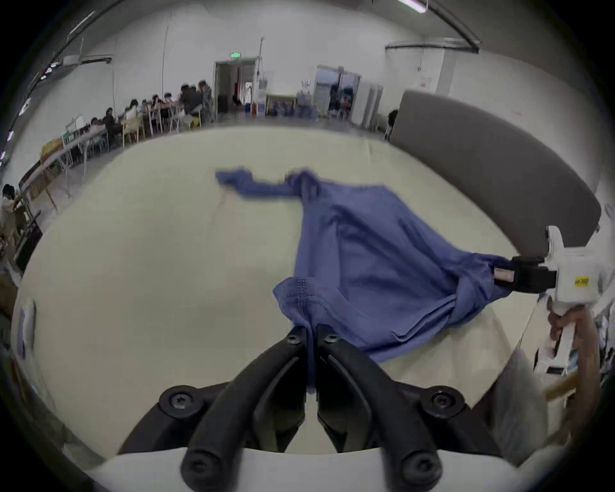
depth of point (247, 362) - 6 inches.
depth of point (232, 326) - 7 inches.
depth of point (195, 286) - 8 inches.
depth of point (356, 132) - 183 inches.
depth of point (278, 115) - 192 inches.
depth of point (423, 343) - 6 inches.
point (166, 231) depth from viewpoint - 11 inches.
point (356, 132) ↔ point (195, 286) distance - 231 inches.
